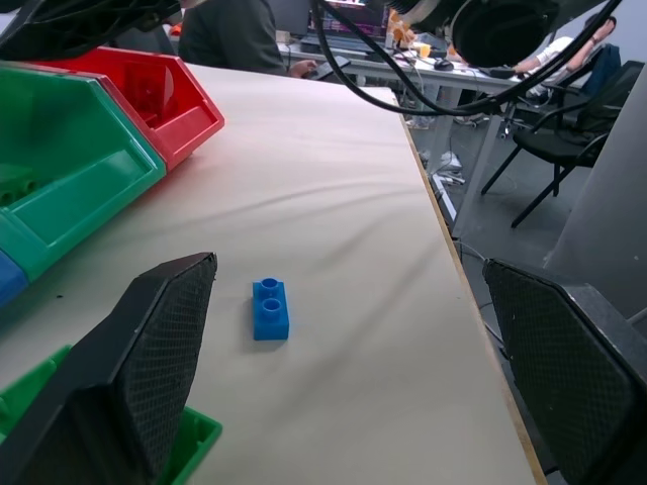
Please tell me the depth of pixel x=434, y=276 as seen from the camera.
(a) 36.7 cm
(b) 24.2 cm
b
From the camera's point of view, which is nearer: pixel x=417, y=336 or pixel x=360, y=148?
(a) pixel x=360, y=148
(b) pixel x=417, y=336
b
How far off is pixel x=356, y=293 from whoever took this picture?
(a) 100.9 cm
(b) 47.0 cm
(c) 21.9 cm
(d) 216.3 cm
c
